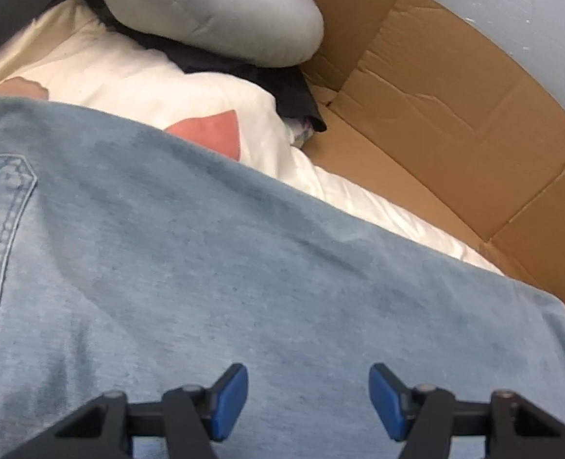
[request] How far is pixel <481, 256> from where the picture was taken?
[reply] 15.6 in
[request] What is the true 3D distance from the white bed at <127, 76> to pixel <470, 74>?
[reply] 14.9 in
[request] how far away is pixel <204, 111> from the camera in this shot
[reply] 10.5 in
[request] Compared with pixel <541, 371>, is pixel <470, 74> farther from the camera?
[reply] yes
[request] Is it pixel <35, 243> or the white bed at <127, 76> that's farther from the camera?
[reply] the white bed at <127, 76>
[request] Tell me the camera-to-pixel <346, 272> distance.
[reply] 10.7 in
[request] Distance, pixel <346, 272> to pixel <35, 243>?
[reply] 8.6 in
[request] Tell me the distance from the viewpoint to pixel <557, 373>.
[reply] 11.3 in
